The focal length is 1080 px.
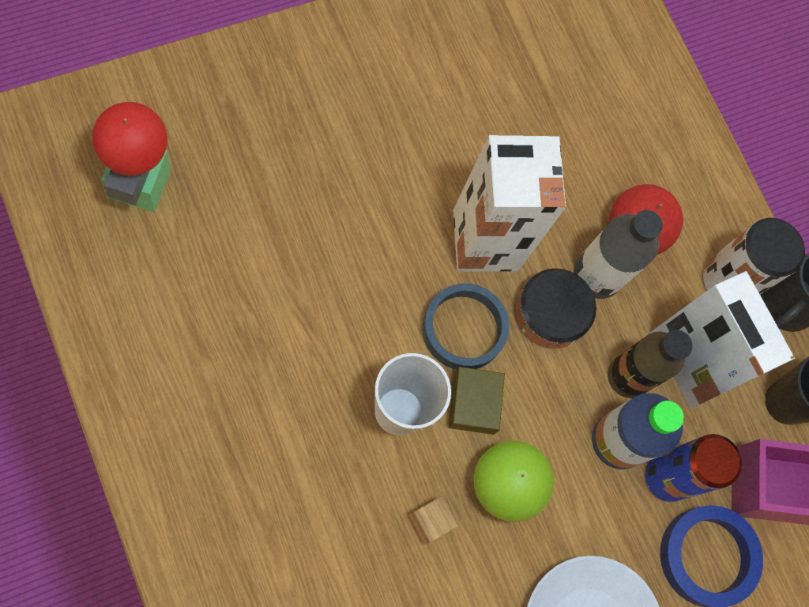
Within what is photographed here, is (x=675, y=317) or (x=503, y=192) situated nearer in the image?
(x=503, y=192)

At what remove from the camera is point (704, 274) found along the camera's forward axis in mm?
1237

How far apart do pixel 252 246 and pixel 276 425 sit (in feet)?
0.660

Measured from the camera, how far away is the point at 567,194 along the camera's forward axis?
125.2cm

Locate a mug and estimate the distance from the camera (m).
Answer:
[790, 300], 1.184 m

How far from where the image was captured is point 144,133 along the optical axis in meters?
1.048

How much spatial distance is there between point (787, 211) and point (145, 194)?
1403 mm

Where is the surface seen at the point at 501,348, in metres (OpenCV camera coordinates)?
(0.105, 0.048, 1.164)

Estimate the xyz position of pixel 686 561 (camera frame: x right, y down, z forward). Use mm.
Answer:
(301, 275, 1149)

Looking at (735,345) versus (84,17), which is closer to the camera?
(735,345)

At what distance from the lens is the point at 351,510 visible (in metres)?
1.117

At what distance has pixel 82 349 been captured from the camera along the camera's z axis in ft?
3.699

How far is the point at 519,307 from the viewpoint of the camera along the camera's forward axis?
118.0cm

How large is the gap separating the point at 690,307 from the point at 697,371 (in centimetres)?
8.2

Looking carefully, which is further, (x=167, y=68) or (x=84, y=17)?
(x=84, y=17)

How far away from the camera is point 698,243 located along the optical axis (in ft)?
4.124

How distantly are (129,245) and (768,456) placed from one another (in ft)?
2.405

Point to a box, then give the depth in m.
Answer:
[508, 202], 1.020 m

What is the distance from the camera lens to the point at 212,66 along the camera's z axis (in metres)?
1.238
